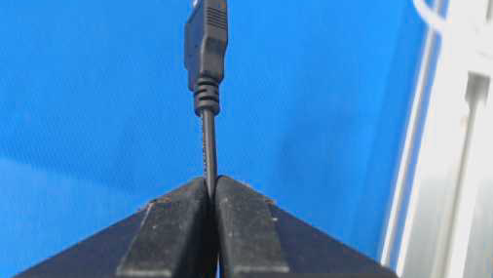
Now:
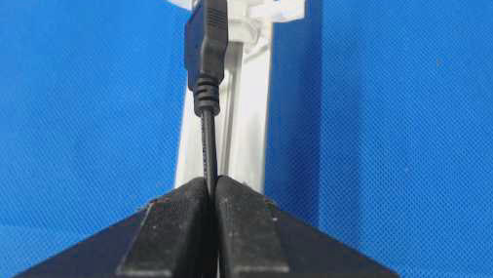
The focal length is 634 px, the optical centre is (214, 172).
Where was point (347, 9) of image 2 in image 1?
out of view
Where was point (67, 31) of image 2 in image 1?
[283, 14]
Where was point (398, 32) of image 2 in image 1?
out of view
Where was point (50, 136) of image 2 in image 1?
[257, 123]
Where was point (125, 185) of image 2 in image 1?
[330, 190]
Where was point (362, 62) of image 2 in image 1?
out of view
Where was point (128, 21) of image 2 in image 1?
[347, 14]
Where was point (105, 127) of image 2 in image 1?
[315, 124]
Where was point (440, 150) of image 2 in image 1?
out of view
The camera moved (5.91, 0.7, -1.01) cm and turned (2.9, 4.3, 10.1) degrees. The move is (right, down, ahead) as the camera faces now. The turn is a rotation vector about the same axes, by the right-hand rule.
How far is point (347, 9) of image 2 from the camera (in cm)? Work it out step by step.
Same point in image 1: out of view, so can't triangulate
Depth ≈ 27.0 cm
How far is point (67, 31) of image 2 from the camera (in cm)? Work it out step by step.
Same point in image 1: (283, 14)
Lens distortion: small
With the camera's turn undone = (283, 14) rotated by (-2.9, -4.3, -10.1) degrees = (209, 43)
Parallax in x = 209 - 67 = 142 px
Pixels from centre = 209 - 214 = -5 px
Depth = (focal length × move right - pixels from centre × move ahead) / parallax = (634 × 5.91 - (-5) × (-1.01)) / 142 = (3746.94 - 5.05) / 142 = 3741.89 / 142 = 26.4 cm
